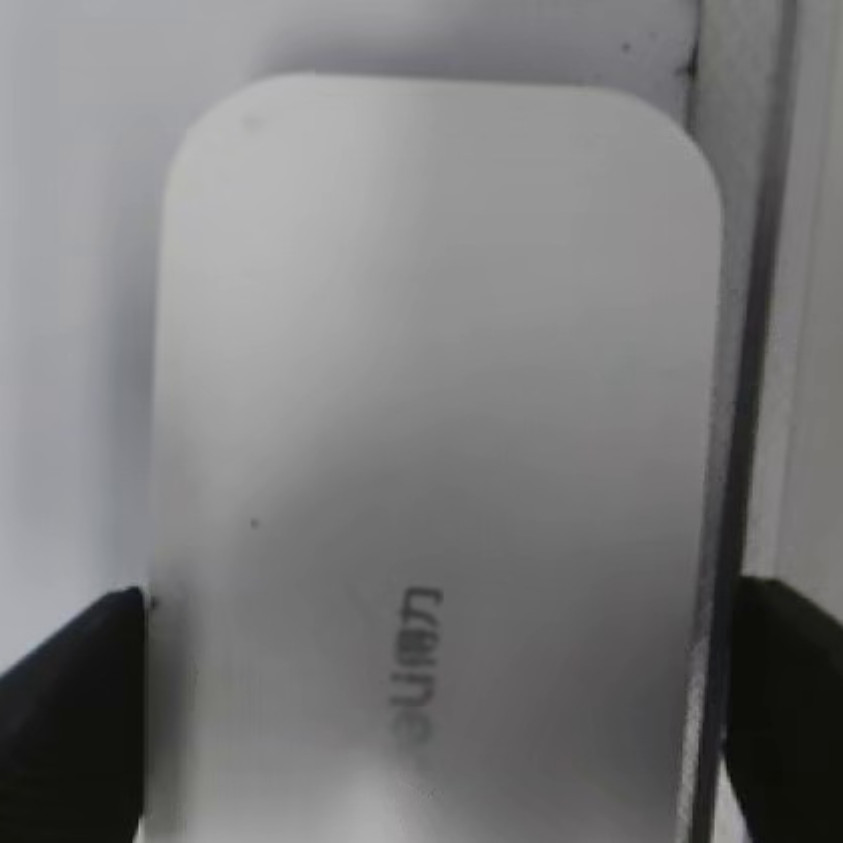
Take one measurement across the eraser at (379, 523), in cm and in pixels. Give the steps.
True span ≈ 6.0 cm
Edges: (155, 515), (698, 536)
Span in the image = sqrt((698 - 155)^2 + (536 - 515)^2) = 543 px
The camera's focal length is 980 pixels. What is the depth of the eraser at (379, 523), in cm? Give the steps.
Distance = focal length * true span / span in the image = 980 * 6.0 / 543 = 10.8 cm
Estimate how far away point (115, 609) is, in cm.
10.9
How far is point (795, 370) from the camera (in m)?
0.15
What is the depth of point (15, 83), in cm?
14.0
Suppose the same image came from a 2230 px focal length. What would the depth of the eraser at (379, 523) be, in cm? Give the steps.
Distance = focal length * true span / span in the image = 2230 * 6.0 / 543 = 24.6 cm
